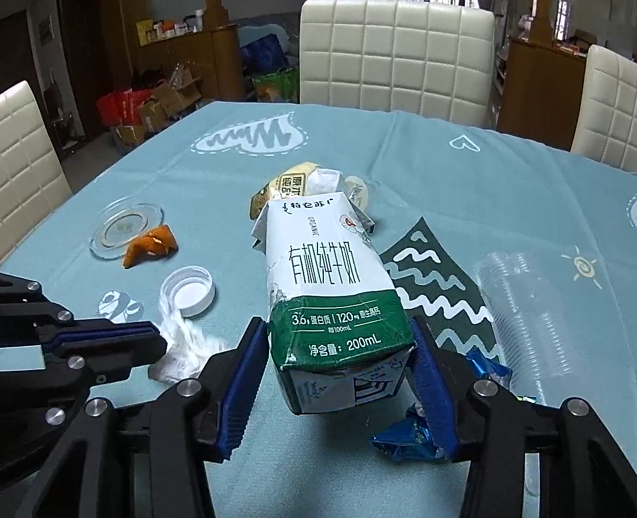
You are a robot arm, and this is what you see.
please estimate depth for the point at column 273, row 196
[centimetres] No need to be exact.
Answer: 26 centimetres
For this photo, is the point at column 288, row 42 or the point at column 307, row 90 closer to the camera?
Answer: the point at column 307, row 90
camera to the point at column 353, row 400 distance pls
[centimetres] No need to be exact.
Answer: 12 centimetres
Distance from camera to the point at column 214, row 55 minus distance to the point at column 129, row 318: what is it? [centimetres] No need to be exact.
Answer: 165 centimetres
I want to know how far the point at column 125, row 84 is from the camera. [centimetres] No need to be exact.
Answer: 210 centimetres
